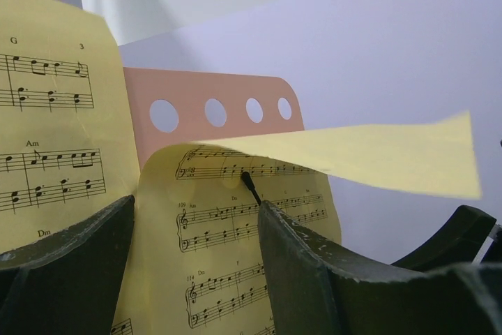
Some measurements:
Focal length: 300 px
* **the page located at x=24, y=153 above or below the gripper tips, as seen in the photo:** above
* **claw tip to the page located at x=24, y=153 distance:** 0.079 m
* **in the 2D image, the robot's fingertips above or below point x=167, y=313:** above
